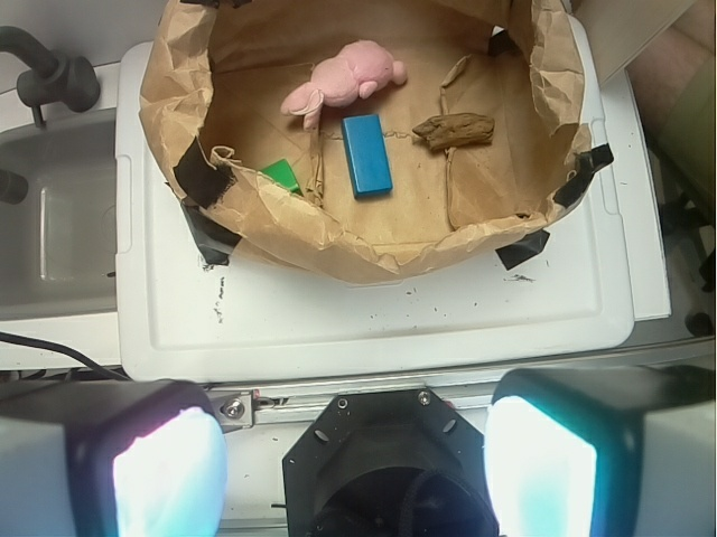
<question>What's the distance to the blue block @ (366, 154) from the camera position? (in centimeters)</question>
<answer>Approximately 28.6 cm</answer>
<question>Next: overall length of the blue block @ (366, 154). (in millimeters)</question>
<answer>Approximately 64 mm</answer>
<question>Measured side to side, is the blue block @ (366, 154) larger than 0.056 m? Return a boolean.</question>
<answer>False</answer>
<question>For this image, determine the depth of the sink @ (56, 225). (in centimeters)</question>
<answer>Approximately 34.5 cm</answer>
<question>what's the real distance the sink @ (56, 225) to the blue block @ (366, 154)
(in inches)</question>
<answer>Approximately 12.1 in</answer>
